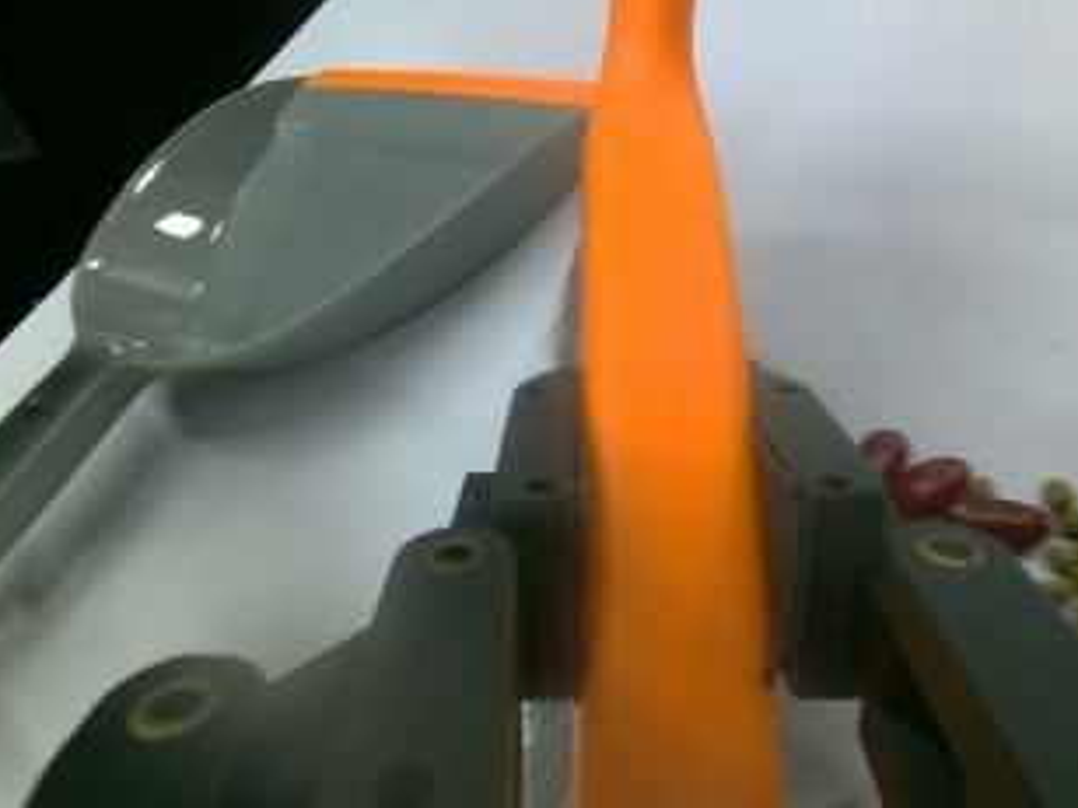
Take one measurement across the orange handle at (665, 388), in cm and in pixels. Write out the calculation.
Physical size ≈ 1.9 cm
Opposite edges: (586, 388), (747, 388)
Size in the image = 747 - 586 = 161 px
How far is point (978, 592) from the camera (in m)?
0.062
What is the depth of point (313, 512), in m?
0.195
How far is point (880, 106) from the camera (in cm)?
18.3
